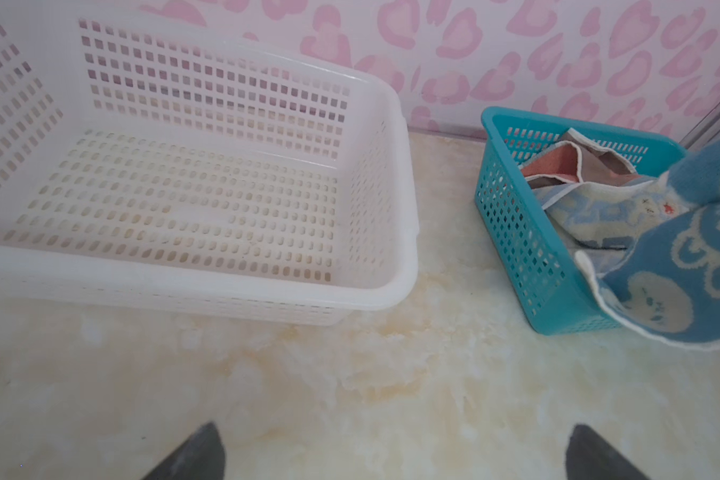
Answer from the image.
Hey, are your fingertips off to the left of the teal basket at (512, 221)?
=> Yep
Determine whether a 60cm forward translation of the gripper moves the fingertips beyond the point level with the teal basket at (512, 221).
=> Yep
